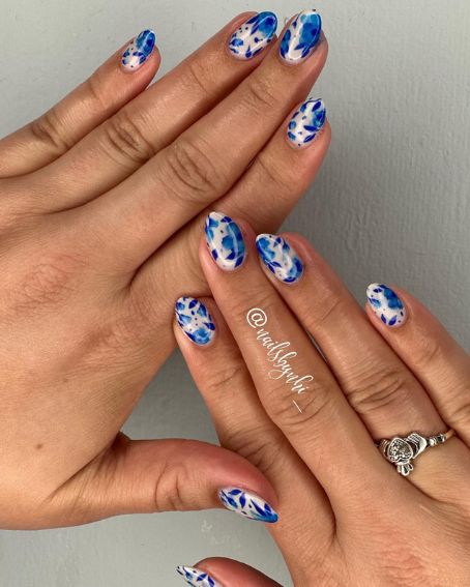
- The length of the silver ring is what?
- 1.9 cm
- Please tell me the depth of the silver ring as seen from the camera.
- 28.1 cm
